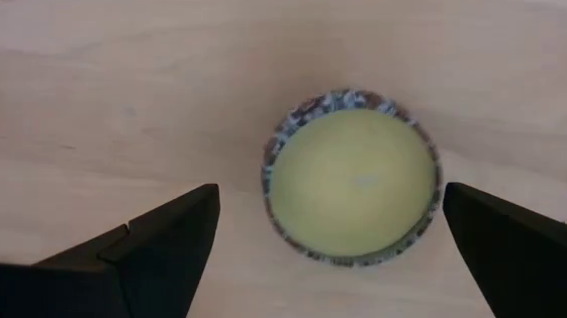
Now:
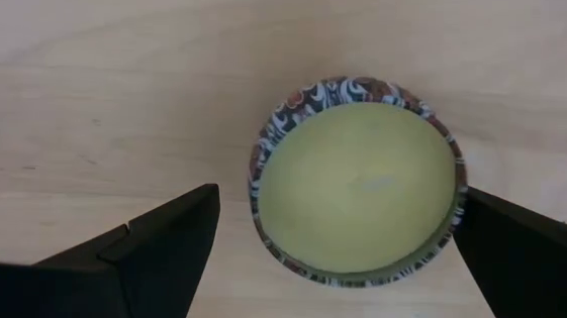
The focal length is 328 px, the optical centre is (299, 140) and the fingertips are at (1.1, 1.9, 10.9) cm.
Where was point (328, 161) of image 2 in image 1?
[330, 154]
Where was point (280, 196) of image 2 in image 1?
[288, 182]
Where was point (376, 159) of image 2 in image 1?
[369, 156]
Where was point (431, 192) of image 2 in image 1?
[413, 187]
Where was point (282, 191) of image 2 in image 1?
[291, 178]
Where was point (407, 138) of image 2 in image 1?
[395, 142]
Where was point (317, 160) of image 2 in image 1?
[320, 152]
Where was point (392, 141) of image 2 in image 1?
[384, 143]
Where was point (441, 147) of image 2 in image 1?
[422, 152]
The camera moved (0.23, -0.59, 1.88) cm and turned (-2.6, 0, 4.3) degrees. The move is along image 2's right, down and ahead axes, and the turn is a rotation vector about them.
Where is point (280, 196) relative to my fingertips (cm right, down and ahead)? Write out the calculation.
In image 1: (288, 182)
Lens distortion: small
Without the rotation = (288, 182) rotated by (2.6, 0, -4.3) degrees = (291, 168)
Parallax in y = 168 - 196 = -28 px
Pixels from centre = 168 - 140 = 28 px
Depth = (focal length * move down - pixels from centre * move ahead) / parallax = (328 * (-0.59) - 28 * 1.88) / (-28) = (-193.52 - 52.64) / (-28) = -246.16 / (-28) = 8.8 cm
Right of the camera = (x - centre x) * depth / focal length = (280 - 299) * 8.8 / 328 = -0.5 cm
Down from the camera = (y - centre y) * depth / focal length = (196 - 140) * 8.8 / 328 = 1.5 cm
From the fingertips = (right, down, depth) - fingertips = (-0.5, 1.5, 8.8) - (1.1, 1.9, 10.9) = (-1.6, -0.4, -2.1) cm
Would the fingertips close on that exact spot? maybe
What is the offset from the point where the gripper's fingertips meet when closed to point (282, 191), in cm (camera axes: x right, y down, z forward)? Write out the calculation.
In image 1: (291, 178)
Lens distortion: small
Without the rotation = (291, 178) rotated by (2.6, 0, -4.3) degrees = (293, 163)
Parallax in y = 163 - 191 = -28 px
Pixels from centre = 163 - 140 = 23 px
Depth = (focal length * move down - pixels from centre * move ahead) / parallax = (328 * (-0.59) - 23 * 1.88) / (-28) = (-193.52 - 43.24) / (-28) = -236.76 / (-28) = 8.5 cm
Right of the camera = (x - centre x) * depth / focal length = (282 - 299) * 8.5 / 328 = -0.4 cm
Down from the camera = (y - centre y) * depth / focal length = (191 - 140) * 8.5 / 328 = 1.3 cm
From the fingertips = (right, down, depth) - fingertips = (-0.4, 1.3, 8.5) - (1.1, 1.9, 10.9) = (-1.5, -0.6, -2.4) cm
Would the fingertips close on that exact spot? maybe
